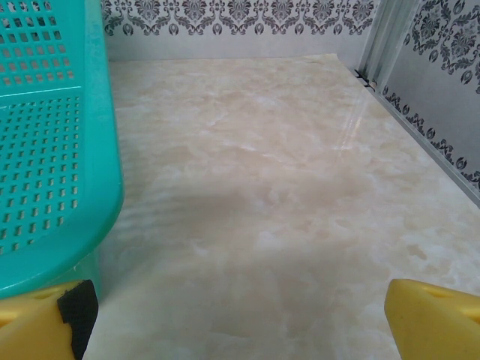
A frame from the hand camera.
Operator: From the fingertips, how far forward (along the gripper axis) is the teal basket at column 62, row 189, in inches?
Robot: Close to 5.6 in.
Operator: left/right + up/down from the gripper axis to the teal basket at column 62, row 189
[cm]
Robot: It's 14.3 cm to the left and 3.4 cm down in the gripper's frame.
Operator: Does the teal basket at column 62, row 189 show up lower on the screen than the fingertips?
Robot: No.
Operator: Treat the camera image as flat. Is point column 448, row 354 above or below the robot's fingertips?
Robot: Point column 448, row 354 appears below the robot's fingertips in the camera image.
